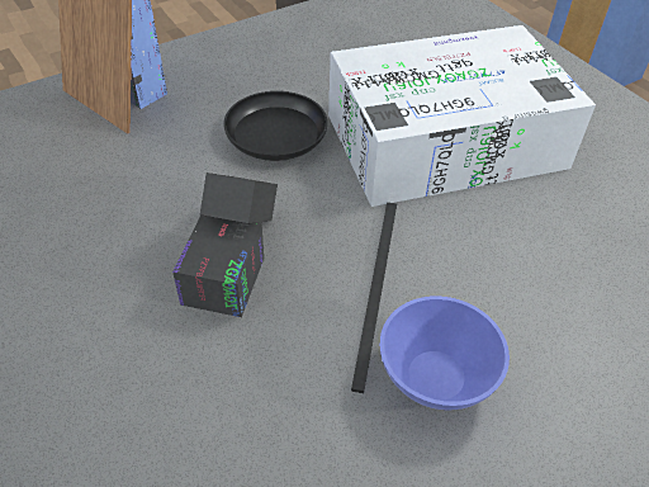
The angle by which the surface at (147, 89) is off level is 90°.
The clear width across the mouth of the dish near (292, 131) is 112 mm.
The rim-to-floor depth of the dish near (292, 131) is 15 mm.
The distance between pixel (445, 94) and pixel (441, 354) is 270 mm.
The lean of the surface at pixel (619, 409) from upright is 90°.
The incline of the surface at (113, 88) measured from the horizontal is 75°.
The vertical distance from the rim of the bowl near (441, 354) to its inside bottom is 41 mm.
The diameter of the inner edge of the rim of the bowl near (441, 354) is 95 mm.
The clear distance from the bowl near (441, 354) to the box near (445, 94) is 154 mm.
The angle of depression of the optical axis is 48°.
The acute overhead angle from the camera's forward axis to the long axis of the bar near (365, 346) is 10°.
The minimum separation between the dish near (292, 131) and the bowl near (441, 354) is 239 mm.
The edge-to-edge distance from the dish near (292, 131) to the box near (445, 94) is 10 mm.
